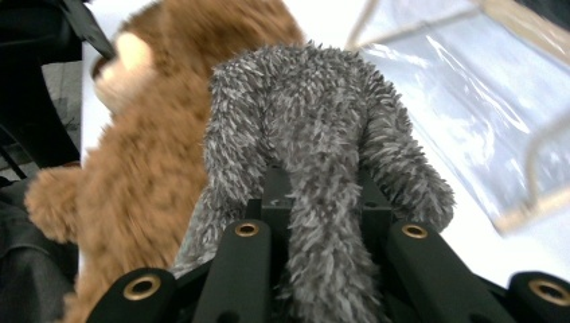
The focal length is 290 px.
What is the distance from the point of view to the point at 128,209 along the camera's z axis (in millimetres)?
147

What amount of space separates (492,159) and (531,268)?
3.58 inches

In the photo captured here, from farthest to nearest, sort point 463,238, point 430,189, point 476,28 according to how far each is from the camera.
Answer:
point 476,28
point 463,238
point 430,189

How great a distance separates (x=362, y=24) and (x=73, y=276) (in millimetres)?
393

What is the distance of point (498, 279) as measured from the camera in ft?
0.65

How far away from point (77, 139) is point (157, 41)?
1.27m

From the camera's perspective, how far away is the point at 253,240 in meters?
0.07

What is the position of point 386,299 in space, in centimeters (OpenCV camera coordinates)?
(2.4, 3.2, 6.8)

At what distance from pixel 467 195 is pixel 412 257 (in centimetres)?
20.7

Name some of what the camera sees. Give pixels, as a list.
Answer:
- bear (153, 154)

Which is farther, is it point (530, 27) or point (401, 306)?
point (530, 27)

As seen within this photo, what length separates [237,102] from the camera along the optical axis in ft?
0.38

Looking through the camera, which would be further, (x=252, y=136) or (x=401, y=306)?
(x=252, y=136)

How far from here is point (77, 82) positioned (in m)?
1.43

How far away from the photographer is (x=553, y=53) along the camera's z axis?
326mm

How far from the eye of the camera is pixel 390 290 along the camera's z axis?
0.227ft

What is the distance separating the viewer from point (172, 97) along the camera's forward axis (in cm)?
18.2

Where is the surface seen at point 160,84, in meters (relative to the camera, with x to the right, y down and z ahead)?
(-0.081, -0.051, 0.191)
